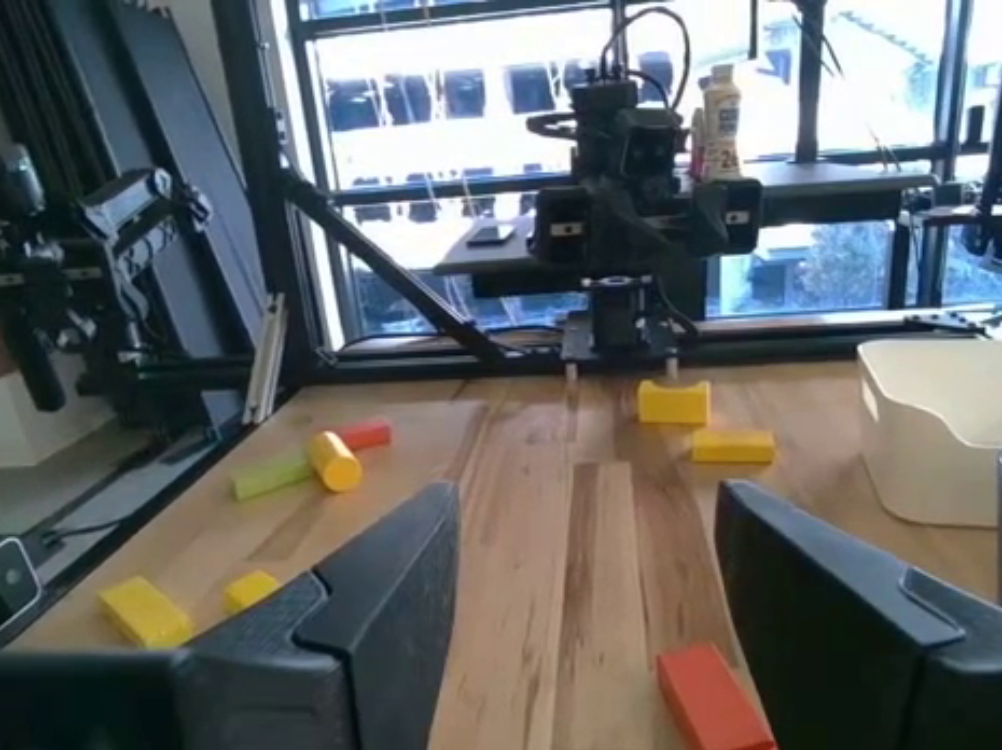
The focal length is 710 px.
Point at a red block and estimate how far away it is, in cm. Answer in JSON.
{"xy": [725, 731], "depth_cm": 28.2}
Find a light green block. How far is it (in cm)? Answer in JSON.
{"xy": [281, 473], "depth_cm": 56.1}
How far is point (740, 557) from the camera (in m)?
0.096
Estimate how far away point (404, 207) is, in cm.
372.8
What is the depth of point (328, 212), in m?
0.745
